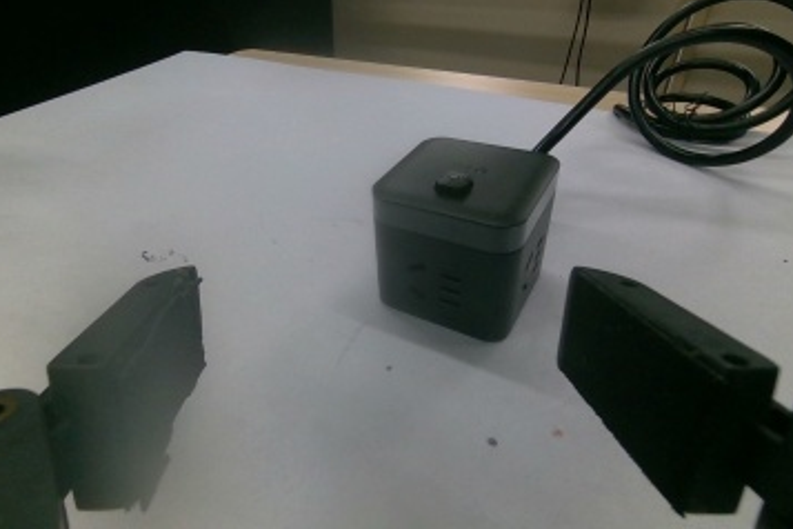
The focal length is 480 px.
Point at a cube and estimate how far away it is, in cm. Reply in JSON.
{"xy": [465, 234], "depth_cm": 16.9}
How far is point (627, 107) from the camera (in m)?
0.344
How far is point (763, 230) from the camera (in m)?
0.231
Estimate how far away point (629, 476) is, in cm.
14.6
